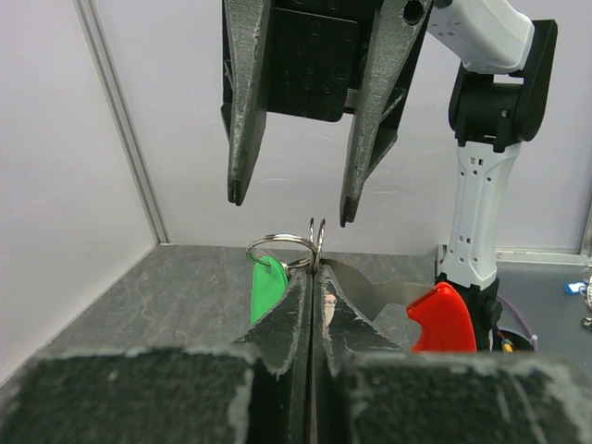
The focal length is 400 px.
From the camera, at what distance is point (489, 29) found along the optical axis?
1.170 ft

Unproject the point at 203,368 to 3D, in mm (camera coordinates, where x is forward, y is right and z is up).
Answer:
(34, -8, -12)

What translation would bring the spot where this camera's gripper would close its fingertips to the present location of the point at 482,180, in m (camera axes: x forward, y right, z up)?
(0.324, 0.220, 0.069)

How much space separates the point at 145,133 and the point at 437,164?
68.0cm

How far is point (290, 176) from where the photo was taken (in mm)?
919

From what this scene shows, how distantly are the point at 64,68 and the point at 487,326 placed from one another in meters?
0.91

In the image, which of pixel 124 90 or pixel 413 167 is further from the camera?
pixel 124 90

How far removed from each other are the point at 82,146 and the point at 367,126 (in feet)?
2.93

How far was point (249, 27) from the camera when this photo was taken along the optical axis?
15.0cm

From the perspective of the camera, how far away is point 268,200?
3.171 feet

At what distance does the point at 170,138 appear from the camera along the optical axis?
3.174 ft

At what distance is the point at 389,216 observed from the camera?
88.5 centimetres

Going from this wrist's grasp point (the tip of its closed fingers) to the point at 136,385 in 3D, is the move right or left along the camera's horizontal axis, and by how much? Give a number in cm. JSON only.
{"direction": "left", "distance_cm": 2.0}

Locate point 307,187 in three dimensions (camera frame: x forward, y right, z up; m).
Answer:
(0.918, 0.028, 0.079)

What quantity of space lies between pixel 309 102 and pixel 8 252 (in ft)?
2.50

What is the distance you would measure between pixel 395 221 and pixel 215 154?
44.4 cm

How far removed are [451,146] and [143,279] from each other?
0.73m

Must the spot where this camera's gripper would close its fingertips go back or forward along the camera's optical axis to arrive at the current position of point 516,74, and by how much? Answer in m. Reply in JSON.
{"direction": "forward", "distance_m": 0.268}

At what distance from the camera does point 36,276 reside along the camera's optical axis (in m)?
0.79

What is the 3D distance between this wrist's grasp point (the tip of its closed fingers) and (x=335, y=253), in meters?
0.79

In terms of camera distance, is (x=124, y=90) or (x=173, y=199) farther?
(x=173, y=199)

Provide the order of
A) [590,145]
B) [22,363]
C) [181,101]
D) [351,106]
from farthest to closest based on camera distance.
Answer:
[181,101], [22,363], [590,145], [351,106]

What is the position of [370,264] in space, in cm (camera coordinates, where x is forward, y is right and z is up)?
(87.0, 16.4, -9.2)

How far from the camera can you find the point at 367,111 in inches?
5.74

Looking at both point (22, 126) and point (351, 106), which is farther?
point (22, 126)

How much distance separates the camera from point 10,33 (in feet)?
2.41

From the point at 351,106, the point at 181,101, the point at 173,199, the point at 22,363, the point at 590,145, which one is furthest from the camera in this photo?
the point at 173,199
